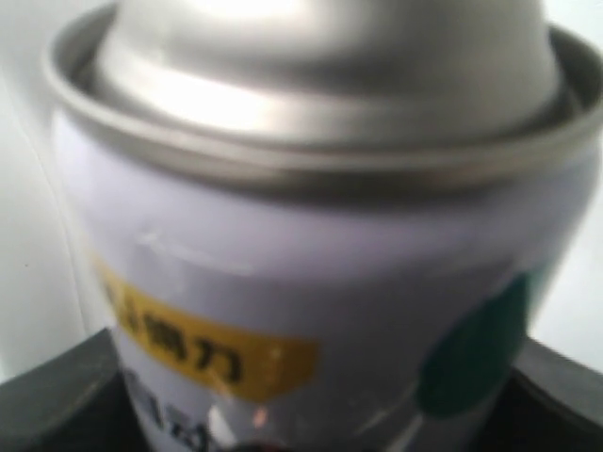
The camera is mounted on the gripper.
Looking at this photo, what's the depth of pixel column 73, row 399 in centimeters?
7.0 cm.

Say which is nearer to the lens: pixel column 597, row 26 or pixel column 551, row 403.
Pixel column 551, row 403.

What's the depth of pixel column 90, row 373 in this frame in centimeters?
7.5 cm.

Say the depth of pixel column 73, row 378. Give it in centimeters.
7.4 cm.

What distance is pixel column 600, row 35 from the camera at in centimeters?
17.2 cm.

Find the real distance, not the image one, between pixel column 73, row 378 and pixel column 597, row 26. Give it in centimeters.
19.9 cm.

